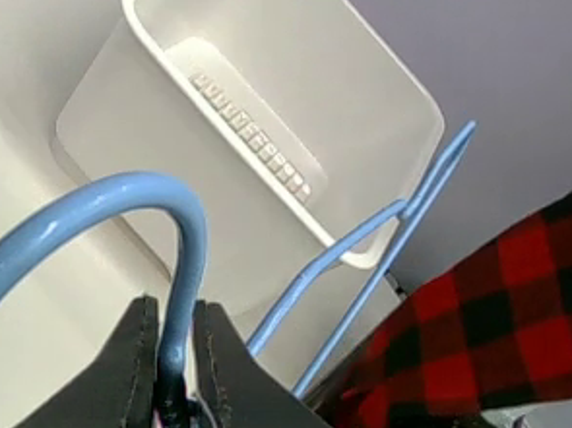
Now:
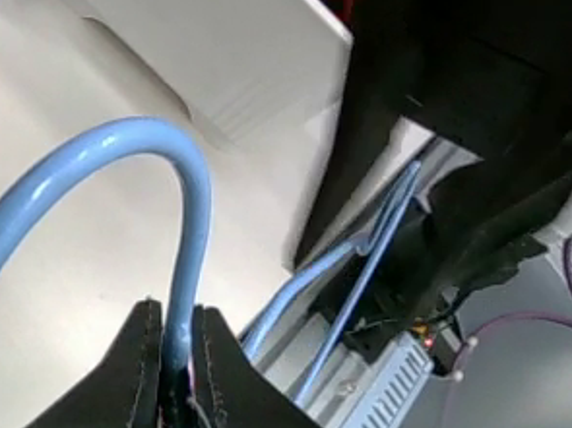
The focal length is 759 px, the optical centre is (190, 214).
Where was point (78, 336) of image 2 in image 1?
out of view
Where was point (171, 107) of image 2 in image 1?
[154, 271]
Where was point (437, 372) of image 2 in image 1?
out of view
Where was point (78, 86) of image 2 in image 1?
[70, 248]
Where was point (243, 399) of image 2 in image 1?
on the gripper
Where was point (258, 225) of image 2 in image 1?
hidden
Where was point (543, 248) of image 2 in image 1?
out of view
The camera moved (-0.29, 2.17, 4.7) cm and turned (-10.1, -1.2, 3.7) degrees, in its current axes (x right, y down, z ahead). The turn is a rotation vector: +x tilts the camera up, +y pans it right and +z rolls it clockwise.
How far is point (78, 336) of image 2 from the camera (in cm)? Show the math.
In image 1: out of view, so can't triangulate
Depth ≈ 47.2 cm
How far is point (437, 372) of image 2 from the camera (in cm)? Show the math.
In image 1: out of view, so can't triangulate
Depth ≈ 65.4 cm
